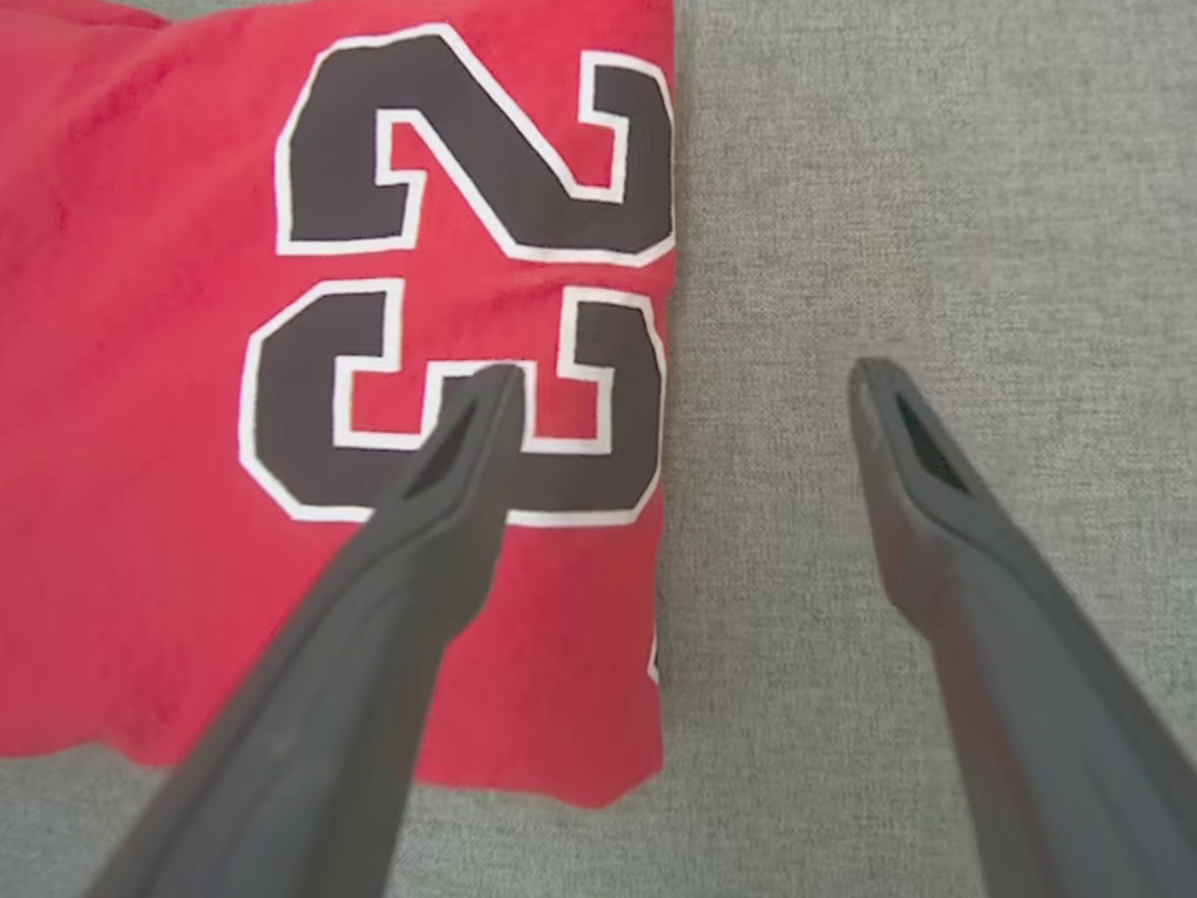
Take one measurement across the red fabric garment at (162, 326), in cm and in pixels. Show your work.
True size ≈ 14.8 cm
Endpoints: (151, 762), (171, 24)
Apparent size = sqrt((171 - 151)^2 + (762 - 24)^2) = 738 px
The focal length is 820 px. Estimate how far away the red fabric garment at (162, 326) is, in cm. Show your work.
Depth = focal length * true size / apparent size = 820 * 14.8 / 738 = 16.4 cm
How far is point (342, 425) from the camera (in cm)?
15.0
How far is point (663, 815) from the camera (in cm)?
16.1
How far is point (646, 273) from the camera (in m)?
0.151
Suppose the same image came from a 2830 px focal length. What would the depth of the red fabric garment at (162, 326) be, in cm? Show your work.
Depth = focal length * true size / apparent size = 2830 * 14.8 / 738 = 56.8 cm
